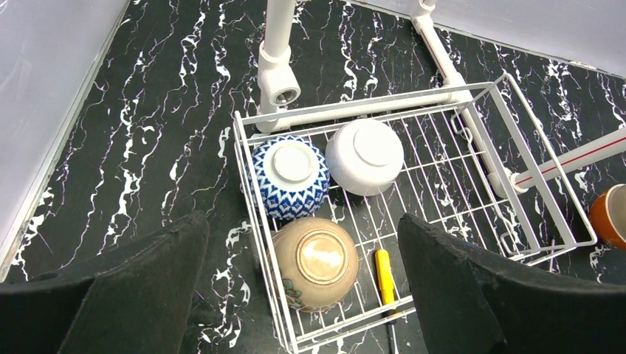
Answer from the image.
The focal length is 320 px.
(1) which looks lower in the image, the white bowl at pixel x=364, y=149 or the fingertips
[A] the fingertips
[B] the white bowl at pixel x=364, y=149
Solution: A
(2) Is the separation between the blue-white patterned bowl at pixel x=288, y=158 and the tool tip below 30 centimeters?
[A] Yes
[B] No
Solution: A
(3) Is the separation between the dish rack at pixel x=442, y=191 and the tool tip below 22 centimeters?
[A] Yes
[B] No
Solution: B
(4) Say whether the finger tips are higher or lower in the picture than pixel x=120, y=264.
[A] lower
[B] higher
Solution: B
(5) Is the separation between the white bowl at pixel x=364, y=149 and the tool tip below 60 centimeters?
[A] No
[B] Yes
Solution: B
